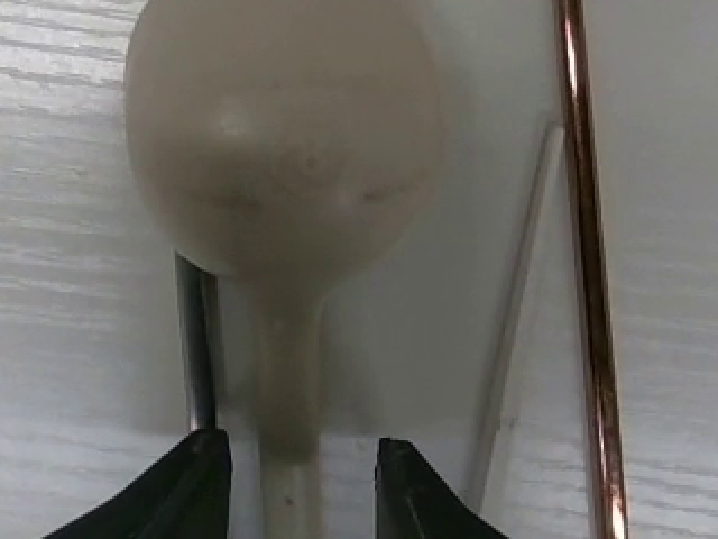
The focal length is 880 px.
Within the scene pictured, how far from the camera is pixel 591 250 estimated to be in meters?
0.149

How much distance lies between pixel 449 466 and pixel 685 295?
0.051m

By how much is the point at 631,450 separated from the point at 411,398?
0.043m

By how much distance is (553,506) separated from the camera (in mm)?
164

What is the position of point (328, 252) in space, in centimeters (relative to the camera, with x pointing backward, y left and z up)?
(-13.1, 0.5, 0.2)

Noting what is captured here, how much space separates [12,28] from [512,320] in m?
0.091

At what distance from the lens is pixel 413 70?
0.131 meters

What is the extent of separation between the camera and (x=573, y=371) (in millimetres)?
155

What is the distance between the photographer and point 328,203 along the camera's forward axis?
0.126 m

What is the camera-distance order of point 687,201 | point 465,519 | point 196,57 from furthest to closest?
point 687,201 → point 196,57 → point 465,519

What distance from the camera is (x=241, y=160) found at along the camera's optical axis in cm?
12.3

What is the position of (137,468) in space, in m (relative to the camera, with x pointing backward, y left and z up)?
(-0.155, 0.040, -0.036)

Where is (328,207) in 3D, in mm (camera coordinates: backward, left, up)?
(-127, 4, 8)

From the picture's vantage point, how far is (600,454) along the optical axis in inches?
6.31

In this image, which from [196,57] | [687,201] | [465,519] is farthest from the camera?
[687,201]

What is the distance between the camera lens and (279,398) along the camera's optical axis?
0.148 m

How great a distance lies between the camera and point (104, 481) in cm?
15.5

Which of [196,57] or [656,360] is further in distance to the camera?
[656,360]

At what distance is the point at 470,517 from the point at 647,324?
6.7 cm

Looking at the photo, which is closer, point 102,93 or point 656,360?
point 102,93

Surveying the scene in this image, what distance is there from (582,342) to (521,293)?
1.5cm

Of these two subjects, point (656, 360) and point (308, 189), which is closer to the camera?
point (308, 189)

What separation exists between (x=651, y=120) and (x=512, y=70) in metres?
0.024
